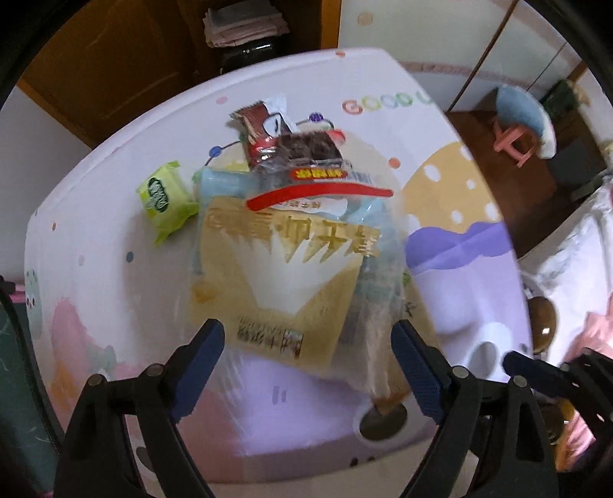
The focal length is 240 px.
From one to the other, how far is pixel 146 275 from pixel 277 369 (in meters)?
0.133

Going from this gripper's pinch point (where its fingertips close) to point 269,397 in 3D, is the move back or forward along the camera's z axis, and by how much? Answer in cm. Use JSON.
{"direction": "forward", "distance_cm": 2.1}

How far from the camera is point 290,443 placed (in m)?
0.145

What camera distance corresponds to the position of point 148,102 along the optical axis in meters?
0.858

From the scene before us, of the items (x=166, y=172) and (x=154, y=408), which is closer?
(x=154, y=408)

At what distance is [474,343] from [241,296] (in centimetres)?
18.6

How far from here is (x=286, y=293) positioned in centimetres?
12.0

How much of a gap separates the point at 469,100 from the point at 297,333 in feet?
4.789

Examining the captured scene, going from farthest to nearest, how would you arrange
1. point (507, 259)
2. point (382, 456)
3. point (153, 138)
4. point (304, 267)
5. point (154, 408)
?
point (153, 138)
point (507, 259)
point (382, 456)
point (304, 267)
point (154, 408)

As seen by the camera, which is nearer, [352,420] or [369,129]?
[352,420]

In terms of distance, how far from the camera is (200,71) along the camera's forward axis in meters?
0.831

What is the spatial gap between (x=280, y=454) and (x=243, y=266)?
156 mm

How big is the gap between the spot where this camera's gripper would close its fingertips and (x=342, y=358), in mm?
37

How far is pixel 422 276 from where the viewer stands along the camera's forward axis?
0.531ft

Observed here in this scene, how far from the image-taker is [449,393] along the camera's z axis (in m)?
0.060

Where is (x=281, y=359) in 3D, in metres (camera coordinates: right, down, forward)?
(-0.013, 0.055, 0.122)

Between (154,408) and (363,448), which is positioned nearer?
(154,408)

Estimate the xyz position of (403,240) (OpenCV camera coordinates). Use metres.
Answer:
(0.074, -0.015, 0.166)

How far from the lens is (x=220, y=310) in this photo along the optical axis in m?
0.132

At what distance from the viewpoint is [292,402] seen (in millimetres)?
151

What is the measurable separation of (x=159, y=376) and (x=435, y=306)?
178 millimetres

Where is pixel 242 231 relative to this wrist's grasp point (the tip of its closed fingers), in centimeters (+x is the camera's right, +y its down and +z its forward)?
(-3.6, -5.1, 0.1)

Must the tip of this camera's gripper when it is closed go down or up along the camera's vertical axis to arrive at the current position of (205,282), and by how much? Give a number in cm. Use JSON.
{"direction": "up", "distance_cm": 2.1}

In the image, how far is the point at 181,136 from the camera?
7.35 inches

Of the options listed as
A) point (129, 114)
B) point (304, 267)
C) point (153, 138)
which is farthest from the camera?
point (129, 114)

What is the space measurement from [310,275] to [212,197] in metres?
0.087

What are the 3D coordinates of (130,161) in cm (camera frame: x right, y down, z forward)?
(-18.9, -10.7, 18.6)
